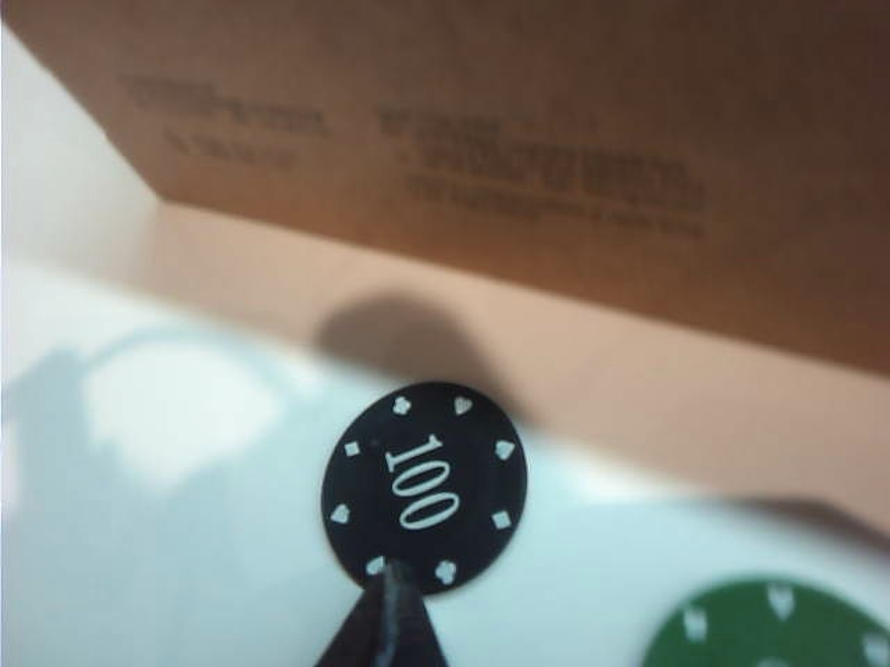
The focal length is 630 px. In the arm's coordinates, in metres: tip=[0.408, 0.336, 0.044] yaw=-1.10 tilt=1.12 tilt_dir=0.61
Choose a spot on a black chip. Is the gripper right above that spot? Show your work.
Black chip: pixel (424, 487)
Where the gripper would land: (416, 590)
Error right in the picture ≈ 0.001 m
Error up in the picture ≈ 0.017 m
Picture right, in the arm's axes = (cos(yaw), sin(yaw)) = (cos(-1.10), sin(-1.10)) = (0.454, -0.891)
Picture up, in the arm's axes = (-sin(yaw), cos(yaw)) = (0.891, 0.454)
Move = error right × picture right + error up × picture up = 0.001 × (0.454, -0.891) + 0.017 × (0.891, 0.454) = (0.016, 0.007) m
New position = tip + move = (0.408, 0.336) + (0.016, 0.007) = (0.424, 0.343) m
Length of the move = √(0.016² + 0.007²) = 0.017 m
Lined up (within 0.02 m)? 0.017 < 0.02, so yes
